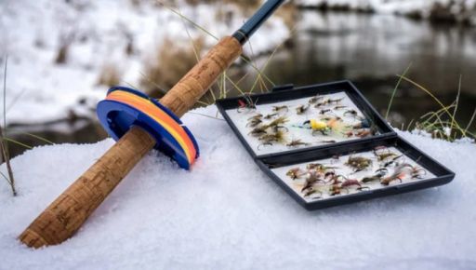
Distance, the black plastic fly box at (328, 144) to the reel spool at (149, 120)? 0.161 m
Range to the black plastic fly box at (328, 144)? 0.783 m
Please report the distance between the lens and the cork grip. 0.735 m
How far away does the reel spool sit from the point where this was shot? 0.734 m
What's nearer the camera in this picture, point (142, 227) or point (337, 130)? point (142, 227)
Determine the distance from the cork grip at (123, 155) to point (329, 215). 0.175 m
